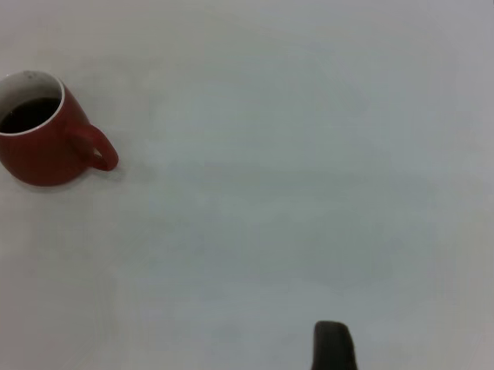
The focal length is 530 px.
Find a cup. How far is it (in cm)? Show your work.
Location: (38, 140)
Endpoints: (4, 166), (79, 106)
Apparent span = √((79 - 4)² + (166 - 106)²) = 96 px
True span ≈ 9.8 cm
Distance from the camera = focal length · true span / apparent span = 530 · 9.8 / 96 = 54.1 cm
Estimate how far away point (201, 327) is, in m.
0.483
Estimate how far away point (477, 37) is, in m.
0.668
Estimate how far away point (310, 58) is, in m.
0.646
